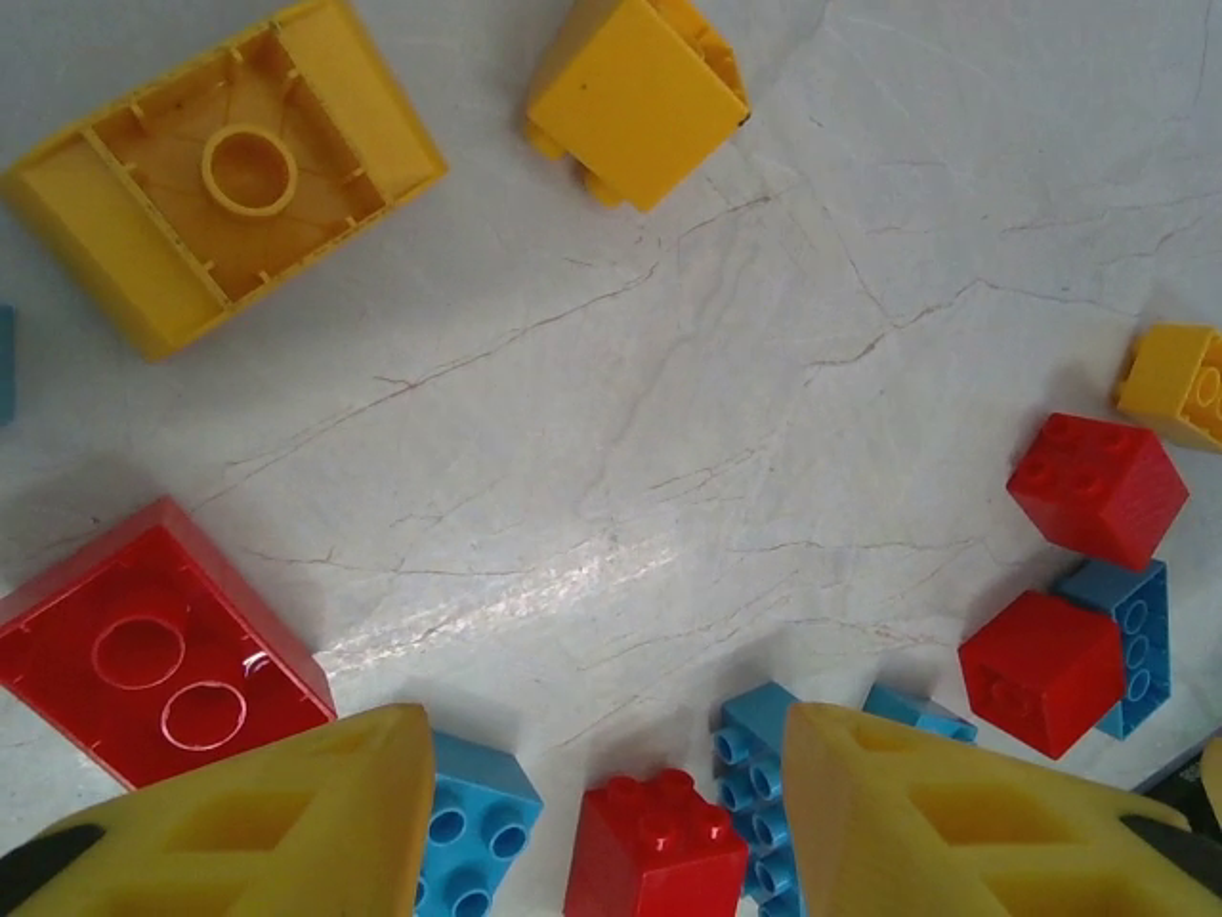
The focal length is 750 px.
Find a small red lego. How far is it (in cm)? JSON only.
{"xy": [659, 841], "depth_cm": 17.5}
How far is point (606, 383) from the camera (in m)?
0.173
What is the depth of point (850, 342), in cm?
20.3
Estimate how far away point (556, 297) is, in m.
0.163
